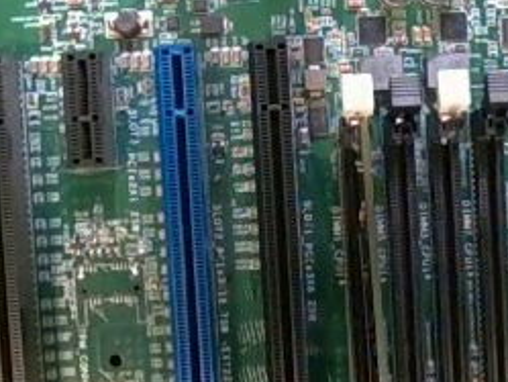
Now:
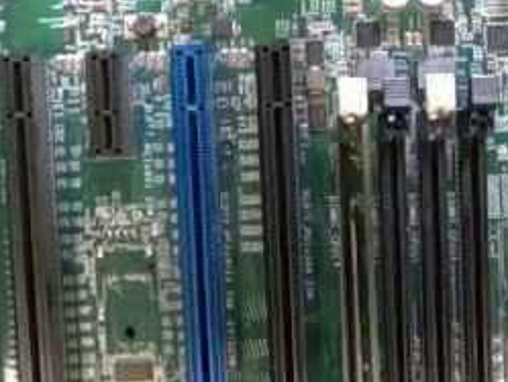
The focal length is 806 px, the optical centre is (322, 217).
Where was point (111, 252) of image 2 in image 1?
[93, 272]
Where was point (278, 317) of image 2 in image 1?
[277, 341]
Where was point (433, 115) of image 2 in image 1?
[445, 116]
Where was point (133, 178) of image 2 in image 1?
[117, 191]
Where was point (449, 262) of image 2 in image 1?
[465, 278]
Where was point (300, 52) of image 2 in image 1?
[298, 49]
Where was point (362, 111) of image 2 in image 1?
[367, 111]
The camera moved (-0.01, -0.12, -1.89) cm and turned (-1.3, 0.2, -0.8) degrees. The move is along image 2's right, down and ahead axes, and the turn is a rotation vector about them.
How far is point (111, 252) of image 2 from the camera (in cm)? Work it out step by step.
In image 1: (93, 272)
Lens distortion: small
With the camera's turn undone = (93, 272) rotated by (1.3, -0.2, 0.8) degrees = (90, 250)
Disparity in x = 90 - 111 = -21 px
Pixels from centre = 90 - 322 = -232 px
Depth = (focal length · move right - pixels from centre · move ahead) / disparity = (806 · (-0.01) - (-232) · (-1.89)) / (-21) = (-8.06 - 438.48) / (-21) = -446.54 / (-21) = 21.3 cm
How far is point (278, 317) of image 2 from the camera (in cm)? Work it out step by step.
In image 1: (277, 341)
Lens distortion: small
With the camera's turn undone = (277, 341) rotated by (1.3, -0.2, 0.8) degrees = (273, 322)
Disparity in x = 273 - 278 = -5 px, too small to triangulate
Estimated depth ≈ 20.3 cm
